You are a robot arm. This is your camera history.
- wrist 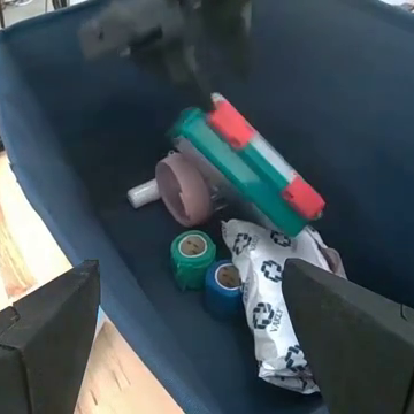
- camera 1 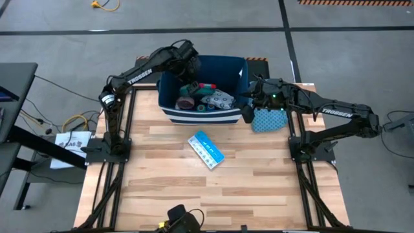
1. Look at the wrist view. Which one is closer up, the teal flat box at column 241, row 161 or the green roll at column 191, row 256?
Of the teal flat box at column 241, row 161 and the green roll at column 191, row 256, the lower depth value goes to the teal flat box.
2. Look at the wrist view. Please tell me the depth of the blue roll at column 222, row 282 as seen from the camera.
From the look of it, the blue roll at column 222, row 282 is 37.7 cm from the camera.
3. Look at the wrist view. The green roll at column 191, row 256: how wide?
The true width of the green roll at column 191, row 256 is 4.5 cm.
